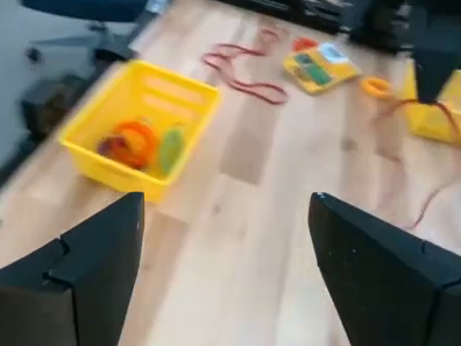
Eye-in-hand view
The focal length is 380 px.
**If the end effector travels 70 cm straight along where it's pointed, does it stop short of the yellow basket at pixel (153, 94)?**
no

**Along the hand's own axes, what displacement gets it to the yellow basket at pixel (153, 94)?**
57 mm left; 51 mm down; 349 mm forward

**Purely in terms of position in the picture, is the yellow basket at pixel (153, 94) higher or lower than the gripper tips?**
higher

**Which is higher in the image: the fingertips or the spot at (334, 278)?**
the fingertips

